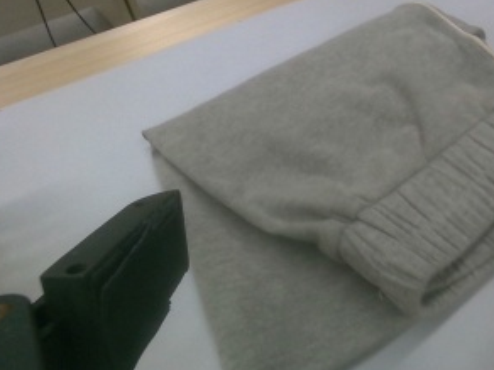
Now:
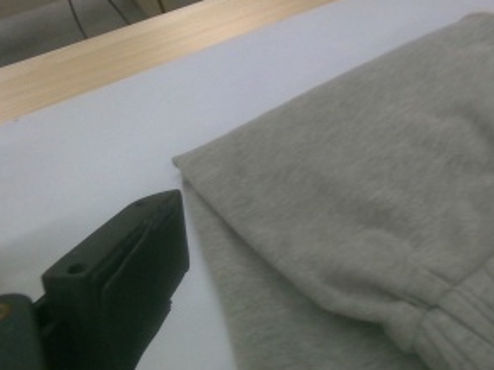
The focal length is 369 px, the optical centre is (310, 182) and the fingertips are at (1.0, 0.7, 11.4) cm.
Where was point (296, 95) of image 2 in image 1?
[251, 76]
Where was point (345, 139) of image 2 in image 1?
[291, 107]
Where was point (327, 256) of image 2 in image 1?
[272, 195]
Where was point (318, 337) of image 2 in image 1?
[267, 261]
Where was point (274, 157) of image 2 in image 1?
[230, 125]
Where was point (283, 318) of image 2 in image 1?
[237, 248]
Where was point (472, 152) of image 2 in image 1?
[394, 110]
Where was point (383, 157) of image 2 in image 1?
[322, 120]
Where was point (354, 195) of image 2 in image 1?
[297, 150]
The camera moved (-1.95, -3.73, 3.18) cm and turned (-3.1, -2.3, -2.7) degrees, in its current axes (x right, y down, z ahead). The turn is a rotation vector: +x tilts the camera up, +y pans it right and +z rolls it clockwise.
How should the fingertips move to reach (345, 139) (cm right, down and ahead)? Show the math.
Same point in image 1: (291, 107)
Lens distortion: small
With the camera's turn undone = (291, 107) rotated by (3.1, 2.3, 2.7) degrees = (310, 86)
Parallax in y = 86 - 139 = -53 px
Pixels from centre = 86 - 182 = -96 px
Depth = (focal length * move down - pixels from centre * move ahead) / parallax = (369 * (-3.73) - (-96) * 3.18) / (-53) = (-1376.37 - (-305.28)) / (-53) = -1071.09 / (-53) = 20.2 cm
Right of the camera = (x - centre x) * depth / focal length = (345 - 310) * 20.2 / 369 = 1.9 cm
Down from the camera = (y - centre y) * depth / focal length = (139 - 182) * 20.2 / 369 = -2.4 cm
Offset = (right, down, depth) - fingertips = (1.9, -2.4, 20.2) - (1.0, 0.7, 11.4) = (0.9, -3.1, 8.8) cm
Would the fingertips close on that exact spot? no
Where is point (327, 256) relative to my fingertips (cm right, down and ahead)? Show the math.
Same point in image 1: (272, 195)
Lens distortion: small
With the camera's turn undone = (272, 195) rotated by (3.1, 2.3, 2.7) degrees = (287, 174)
Parallax in y = 174 - 256 = -82 px
Pixels from centre = 174 - 182 = -8 px
Depth = (focal length * move down - pixels from centre * move ahead) / parallax = (369 * (-3.73) - (-8) * 3.18) / (-82) = (-1376.37 - (-25.44)) / (-82) = -1350.93 / (-82) = 16.5 cm
Right of the camera = (x - centre x) * depth / focal length = (327 - 310) * 16.5 / 369 = 0.8 cm
Down from the camera = (y - centre y) * depth / focal length = (256 - 182) * 16.5 / 369 = 3.3 cm
Offset = (right, down, depth) - fingertips = (0.8, 3.3, 16.5) - (1.0, 0.7, 11.4) = (-0.2, 2.6, 5.1) cm
Would the fingertips close on that exact spot? no
